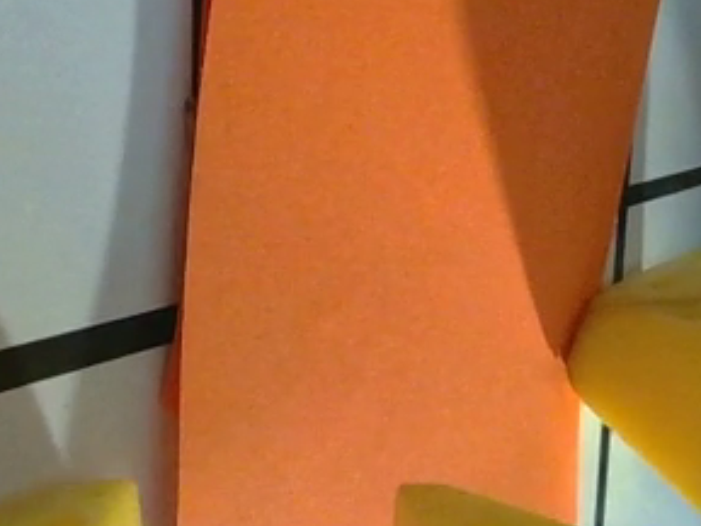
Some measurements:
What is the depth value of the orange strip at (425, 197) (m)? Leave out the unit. 0.127
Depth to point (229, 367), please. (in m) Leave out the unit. 0.105
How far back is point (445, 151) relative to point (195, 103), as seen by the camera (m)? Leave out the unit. 0.033
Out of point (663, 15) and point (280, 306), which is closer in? point (280, 306)
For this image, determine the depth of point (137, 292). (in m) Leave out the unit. 0.094
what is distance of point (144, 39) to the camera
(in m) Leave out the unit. 0.089
